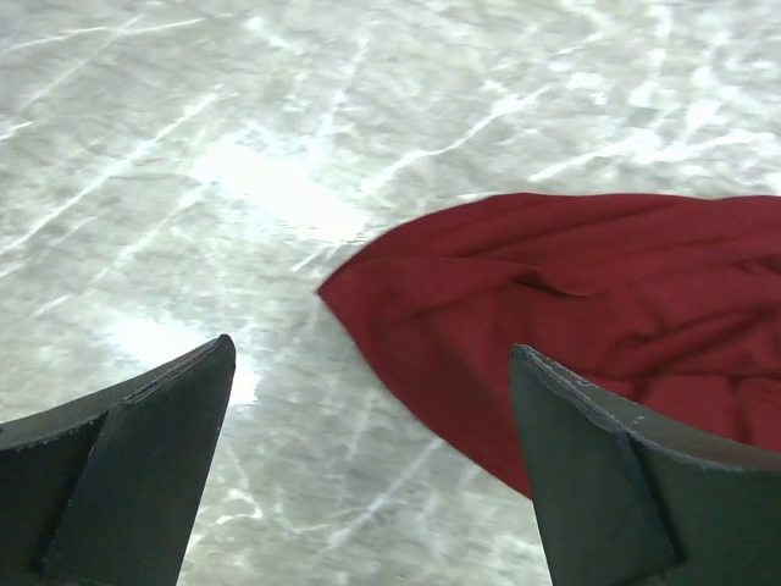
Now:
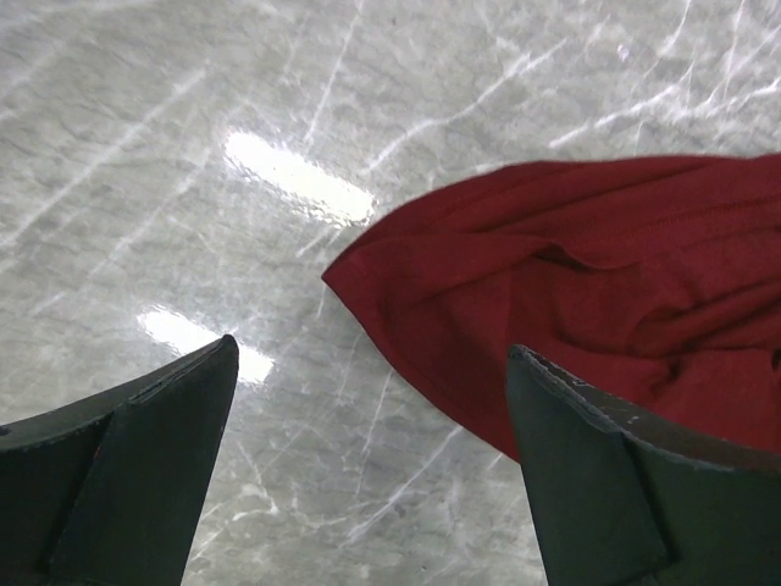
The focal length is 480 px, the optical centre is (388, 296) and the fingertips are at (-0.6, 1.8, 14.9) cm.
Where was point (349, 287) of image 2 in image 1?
[341, 301]
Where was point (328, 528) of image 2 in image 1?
[310, 533]
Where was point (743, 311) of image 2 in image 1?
[704, 340]
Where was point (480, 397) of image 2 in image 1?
[460, 411]
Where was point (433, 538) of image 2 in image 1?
[411, 547]
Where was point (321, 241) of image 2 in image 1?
[316, 258]
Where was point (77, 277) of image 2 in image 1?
[81, 282]
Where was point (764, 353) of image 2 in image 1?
[722, 379]
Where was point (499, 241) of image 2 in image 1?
[482, 265]
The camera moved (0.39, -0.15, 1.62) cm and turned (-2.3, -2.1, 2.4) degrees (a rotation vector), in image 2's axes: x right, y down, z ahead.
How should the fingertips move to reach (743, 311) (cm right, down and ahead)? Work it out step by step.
Same point in image 1: (704, 340)
Lens distortion: small
Corrected for the turn = (704, 340) rotated by (2.3, 2.1, -2.4) degrees = (730, 308)
Shift in x = 730 - 743 = -13 px
Pixels from centre = 730 - 388 = 342 px
Depth = (focal length * move right - pixels from centre * move ahead) / shift = (480 * 0.39 - 342 * 1.62) / (-13) = (187.2 - 554.04) / (-13) = -366.84 / (-13) = 28.2 cm
Right of the camera ≈ 21.2 cm
Down from the camera ≈ 0.9 cm
From the fingertips = (right, down, depth) - fingertips = (21.2, 0.9, 28.2) - (-0.6, 1.8, 14.9) = (21.8, -0.9, 13.3) cm
Would the fingertips close on that exact spot? no
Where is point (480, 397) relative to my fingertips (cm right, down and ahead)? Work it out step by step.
Same point in image 1: (460, 411)
Lens distortion: small
Corrected for the turn = (460, 411) rotated by (2.3, 2.1, -2.4) degrees = (482, 388)
Shift in y = 388 - 397 = -9 px, too small to triangulate
Estimated depth ≈ 26.8 cm
Right of the camera = (x - centre x) * depth / focal length = (480 - 388) * 26.8 / 480 = 5.1 cm
Down from the camera = (y - centre y) * depth / focal length = (397 - 296) * 26.8 / 480 = 5.6 cm
From the fingertips = (right, down, depth) - fingertips = (5.1, 5.6, 26.8) - (-0.6, 1.8, 14.9) = (5.7, 3.8, 11.9) cm
Would the fingertips close on that exact spot? no
